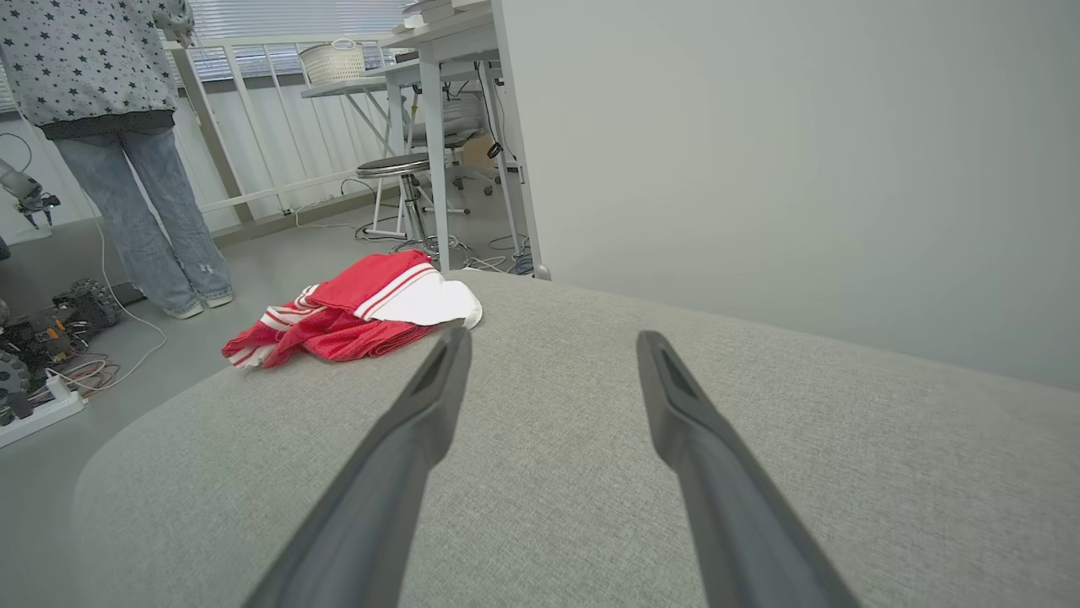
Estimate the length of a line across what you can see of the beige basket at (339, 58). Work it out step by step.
Physical size: about 28.3 cm
Endpoints: (303, 65), (363, 55)
Size in the image = sqrt((363 - 303)^2 + (65 - 55)^2) = 61 px
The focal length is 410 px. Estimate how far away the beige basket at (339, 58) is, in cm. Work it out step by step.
Distance = focal length * physical size / size in the image = 410 * 28.3 / 61 = 190.2 cm
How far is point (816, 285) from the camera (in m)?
0.538
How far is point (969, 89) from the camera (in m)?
0.368
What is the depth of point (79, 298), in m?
1.613
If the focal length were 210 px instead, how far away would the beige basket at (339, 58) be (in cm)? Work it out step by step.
Distance = focal length * physical size / size in the image = 210 * 28.3 / 61 = 97.4 cm
